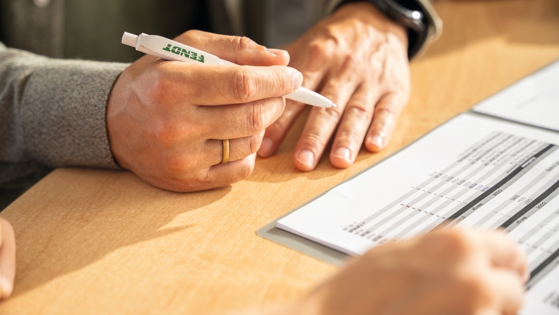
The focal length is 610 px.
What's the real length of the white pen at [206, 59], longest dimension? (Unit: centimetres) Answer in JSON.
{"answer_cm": 13}
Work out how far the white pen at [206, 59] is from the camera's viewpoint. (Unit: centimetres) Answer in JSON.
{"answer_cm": 37}
